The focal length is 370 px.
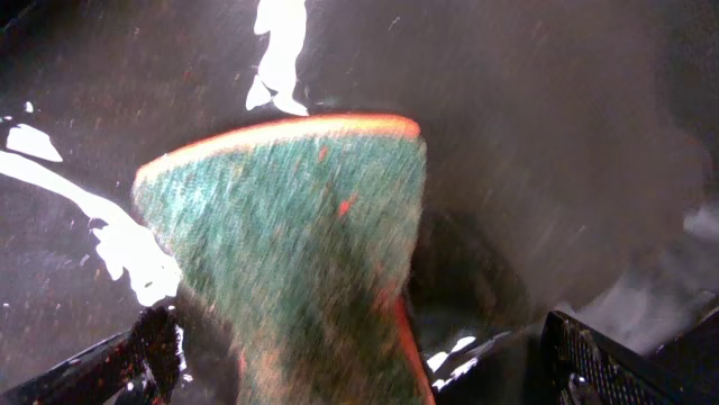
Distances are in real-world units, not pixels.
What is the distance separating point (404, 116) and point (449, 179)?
0.020 metres

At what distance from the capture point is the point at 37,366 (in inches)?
3.91

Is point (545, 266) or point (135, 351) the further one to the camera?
point (545, 266)

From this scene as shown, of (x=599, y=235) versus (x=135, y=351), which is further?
(x=599, y=235)

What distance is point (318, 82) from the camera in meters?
0.089

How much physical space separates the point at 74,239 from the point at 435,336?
10.0cm

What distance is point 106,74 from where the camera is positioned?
8.6 cm

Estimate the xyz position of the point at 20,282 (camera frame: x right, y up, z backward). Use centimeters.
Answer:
(-8.9, -2.1, -9.5)

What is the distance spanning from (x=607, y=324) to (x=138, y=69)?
144 millimetres

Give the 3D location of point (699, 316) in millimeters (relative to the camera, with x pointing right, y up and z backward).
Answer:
(99, -33, -105)

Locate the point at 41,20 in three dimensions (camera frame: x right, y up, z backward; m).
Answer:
(-0.074, 0.042, -0.083)

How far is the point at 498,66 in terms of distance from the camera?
3.59 inches

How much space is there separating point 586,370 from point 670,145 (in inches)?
2.59

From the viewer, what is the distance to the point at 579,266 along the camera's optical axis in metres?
0.102

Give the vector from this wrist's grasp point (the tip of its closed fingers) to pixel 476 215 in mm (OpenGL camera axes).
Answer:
(32, 31, -3)

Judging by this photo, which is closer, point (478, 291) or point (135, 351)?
point (135, 351)

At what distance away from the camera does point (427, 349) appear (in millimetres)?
105

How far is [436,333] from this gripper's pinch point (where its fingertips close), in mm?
24

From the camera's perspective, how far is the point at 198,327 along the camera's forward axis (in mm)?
94

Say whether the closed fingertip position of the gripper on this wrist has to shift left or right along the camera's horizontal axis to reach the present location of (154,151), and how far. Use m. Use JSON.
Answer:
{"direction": "left", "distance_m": 0.050}

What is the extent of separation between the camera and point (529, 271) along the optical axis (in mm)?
102

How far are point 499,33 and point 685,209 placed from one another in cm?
7.3

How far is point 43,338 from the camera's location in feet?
0.321

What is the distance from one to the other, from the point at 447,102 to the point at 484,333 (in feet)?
0.215
